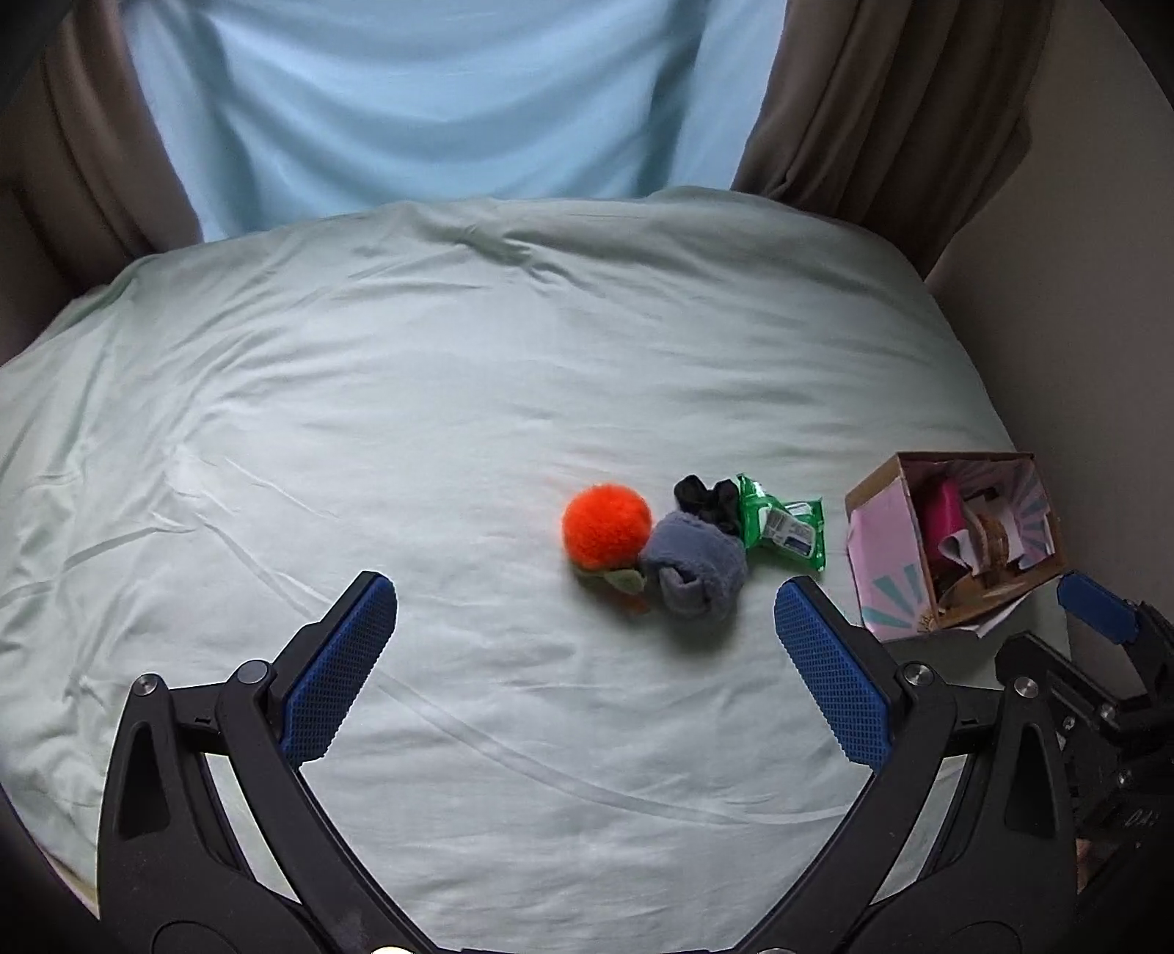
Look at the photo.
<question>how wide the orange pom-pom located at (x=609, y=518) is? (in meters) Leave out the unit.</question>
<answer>0.071</answer>
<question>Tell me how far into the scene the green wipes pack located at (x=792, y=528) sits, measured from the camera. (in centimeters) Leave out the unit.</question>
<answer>38.2</answer>
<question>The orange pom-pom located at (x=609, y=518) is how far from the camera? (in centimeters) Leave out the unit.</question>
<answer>34.3</answer>
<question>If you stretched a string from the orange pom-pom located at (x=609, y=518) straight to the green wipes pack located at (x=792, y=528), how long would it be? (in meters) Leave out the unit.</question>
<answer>0.178</answer>
